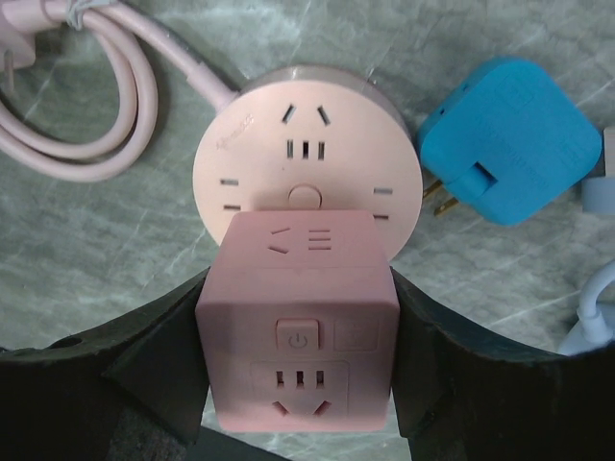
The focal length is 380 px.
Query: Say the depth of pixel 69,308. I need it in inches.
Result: about 10.3 in
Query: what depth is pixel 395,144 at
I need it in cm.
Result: about 14.8 cm
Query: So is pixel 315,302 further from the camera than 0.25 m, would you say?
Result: no
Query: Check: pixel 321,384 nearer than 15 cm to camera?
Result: yes
